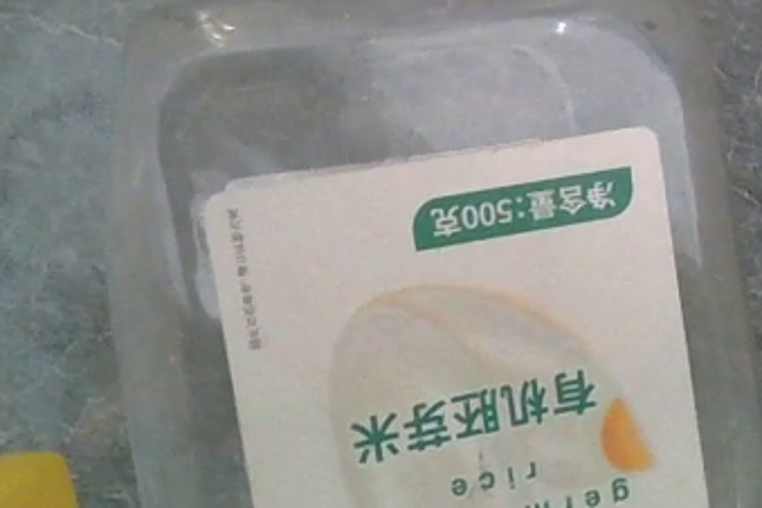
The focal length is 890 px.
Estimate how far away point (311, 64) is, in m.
0.164
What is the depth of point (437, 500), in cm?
16.2
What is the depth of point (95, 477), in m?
0.153
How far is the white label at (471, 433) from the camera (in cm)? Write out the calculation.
Real size ≈ 8.4 cm
Edges: (249, 466), (692, 402)
Apparent size = √((692 - 249)² + (466 - 402)²) = 448 px
Distance = focal length × real size / apparent size = 890 × 8.4 / 448 = 16.7 cm
